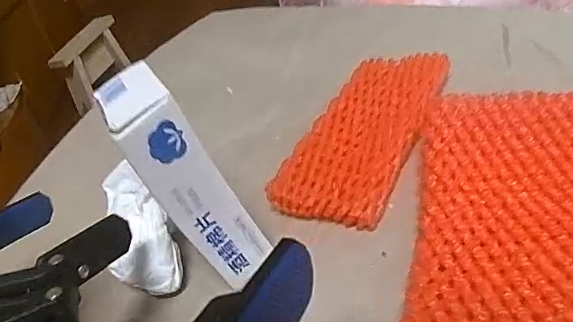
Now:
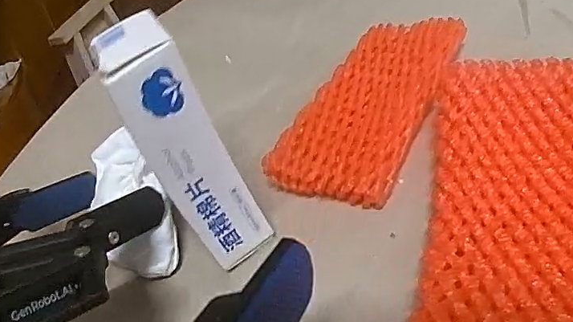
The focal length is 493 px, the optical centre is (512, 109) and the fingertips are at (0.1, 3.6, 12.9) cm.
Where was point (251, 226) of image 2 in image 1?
[255, 250]
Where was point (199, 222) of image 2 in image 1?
[208, 249]
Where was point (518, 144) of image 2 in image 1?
[495, 171]
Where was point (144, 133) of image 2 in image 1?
[153, 177]
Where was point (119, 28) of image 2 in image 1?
[120, 81]
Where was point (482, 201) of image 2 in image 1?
[462, 222]
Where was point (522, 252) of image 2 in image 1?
[497, 267]
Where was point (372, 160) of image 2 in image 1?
[365, 186]
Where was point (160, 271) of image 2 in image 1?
[165, 289]
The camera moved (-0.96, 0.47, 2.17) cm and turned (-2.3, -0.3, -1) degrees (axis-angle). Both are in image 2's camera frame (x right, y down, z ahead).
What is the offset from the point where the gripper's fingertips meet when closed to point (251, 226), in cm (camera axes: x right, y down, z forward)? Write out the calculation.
In image 1: (255, 250)
Lens distortion: too large to triangulate
Depth ≈ 18.7 cm
Right of the camera ≈ -11.2 cm
Down from the camera ≈ 5.0 cm
Offset = (right, down, depth) - fingertips = (-11.2, 5.0, 18.7) - (0.1, 3.6, 12.9) = (-11.3, 1.4, 5.8) cm
Between the fingers? no
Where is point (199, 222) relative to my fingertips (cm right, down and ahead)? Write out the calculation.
In image 1: (208, 249)
Lens distortion: too large to triangulate
Depth ≈ 16.5 cm
Right of the camera ≈ -12.5 cm
Down from the camera ≈ 4.5 cm
Offset = (right, down, depth) - fingertips = (-12.5, 4.5, 16.5) - (0.1, 3.6, 12.9) = (-12.6, 0.9, 3.6) cm
Between the fingers? no
